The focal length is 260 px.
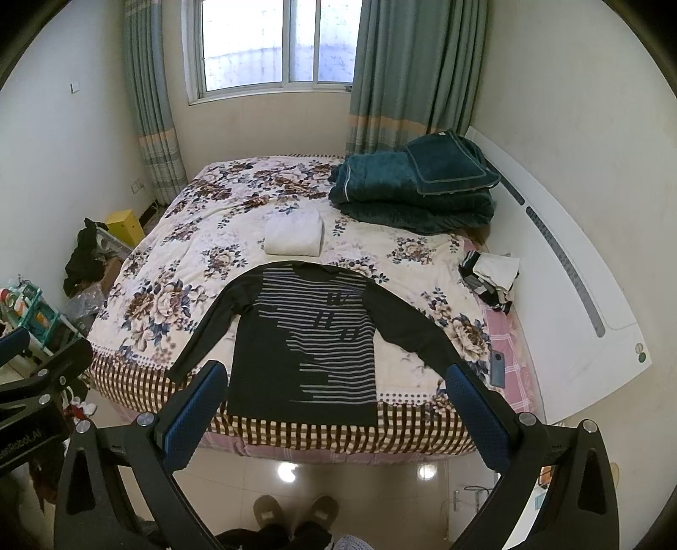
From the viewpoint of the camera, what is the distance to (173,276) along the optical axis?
3.083 ft

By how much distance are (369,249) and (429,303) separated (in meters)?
0.347

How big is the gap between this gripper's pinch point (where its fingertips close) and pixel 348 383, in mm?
653

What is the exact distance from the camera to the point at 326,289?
953mm

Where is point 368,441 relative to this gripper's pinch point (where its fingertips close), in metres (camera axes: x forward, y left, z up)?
(0.514, -0.082, -0.392)

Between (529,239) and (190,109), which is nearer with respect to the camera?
(529,239)

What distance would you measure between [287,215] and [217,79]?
1648 millimetres

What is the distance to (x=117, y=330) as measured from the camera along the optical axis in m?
0.755

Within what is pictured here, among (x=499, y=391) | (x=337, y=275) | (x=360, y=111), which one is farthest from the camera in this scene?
(x=360, y=111)

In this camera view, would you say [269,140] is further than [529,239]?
Yes

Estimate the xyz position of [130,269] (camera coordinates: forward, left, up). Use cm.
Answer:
(96.3, 101.0, 9.7)

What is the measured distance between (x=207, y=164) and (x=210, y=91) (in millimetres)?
687

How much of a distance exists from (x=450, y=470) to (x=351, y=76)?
2546 mm

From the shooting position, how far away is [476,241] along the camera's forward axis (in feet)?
4.093

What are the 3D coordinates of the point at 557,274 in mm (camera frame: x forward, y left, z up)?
(733, -835, 57)

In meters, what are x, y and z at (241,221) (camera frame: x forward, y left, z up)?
(1.187, 0.477, 0.335)

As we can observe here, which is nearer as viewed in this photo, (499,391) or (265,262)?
(499,391)

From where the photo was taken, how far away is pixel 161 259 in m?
1.001

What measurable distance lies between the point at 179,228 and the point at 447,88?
1891mm

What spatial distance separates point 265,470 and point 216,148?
2288 mm

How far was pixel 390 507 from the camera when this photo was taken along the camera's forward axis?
0.826 metres

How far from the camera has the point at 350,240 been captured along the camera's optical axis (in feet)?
3.729

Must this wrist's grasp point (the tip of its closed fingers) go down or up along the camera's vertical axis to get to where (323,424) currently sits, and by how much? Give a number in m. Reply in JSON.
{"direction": "down", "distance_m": 0.336}

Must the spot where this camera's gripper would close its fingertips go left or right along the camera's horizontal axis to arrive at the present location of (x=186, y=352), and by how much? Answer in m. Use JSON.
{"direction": "left", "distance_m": 0.500}

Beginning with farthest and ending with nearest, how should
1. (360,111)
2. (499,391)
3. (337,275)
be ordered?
(360,111) → (337,275) → (499,391)

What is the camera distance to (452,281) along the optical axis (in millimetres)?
1027

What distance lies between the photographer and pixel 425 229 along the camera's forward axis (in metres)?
1.167
